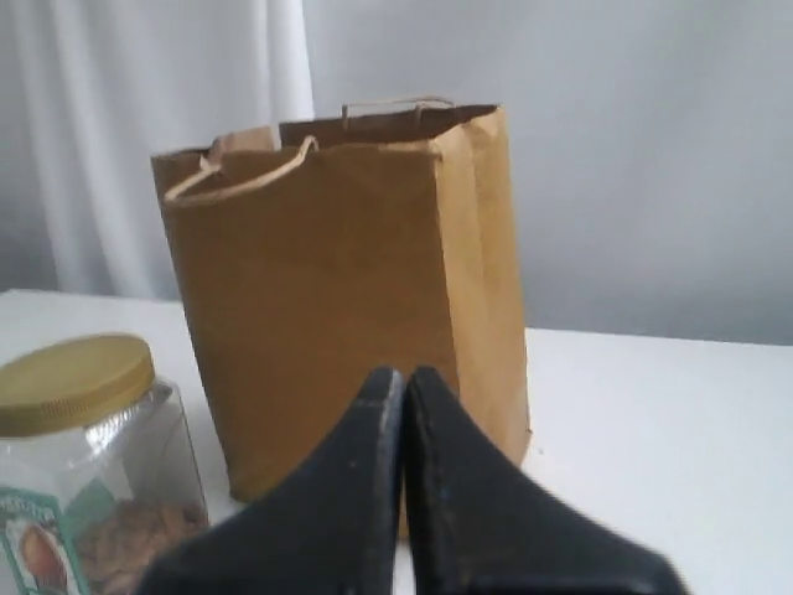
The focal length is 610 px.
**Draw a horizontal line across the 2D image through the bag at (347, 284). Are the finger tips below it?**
Yes.

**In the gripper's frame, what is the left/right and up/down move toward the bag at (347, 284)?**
Move 27 mm left and 59 mm down.

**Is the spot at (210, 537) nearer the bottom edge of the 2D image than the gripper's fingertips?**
Yes.

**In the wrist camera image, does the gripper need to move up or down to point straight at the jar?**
Nudge it down.

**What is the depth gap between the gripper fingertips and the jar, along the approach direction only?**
That'd be 183 mm.

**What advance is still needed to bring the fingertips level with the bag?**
Close to 234 mm.

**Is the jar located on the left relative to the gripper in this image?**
yes

